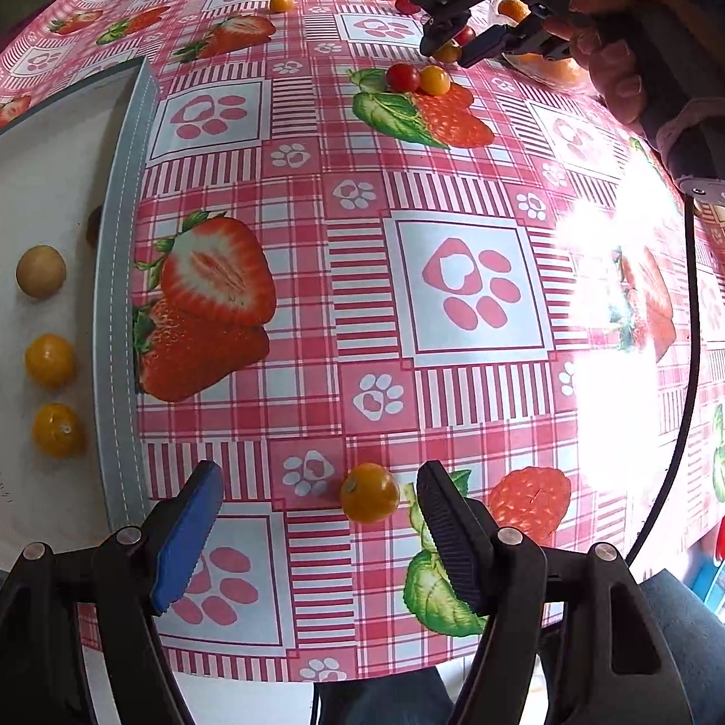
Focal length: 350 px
In this image, the depth of the yellow tomato is roughly 11.4 cm.
The span of the yellow tomato from edge to edge is 2.1 cm.
Straight-line distance, the yellow tomato at (369, 492) to the white tray at (114, 269): 13.0 cm.
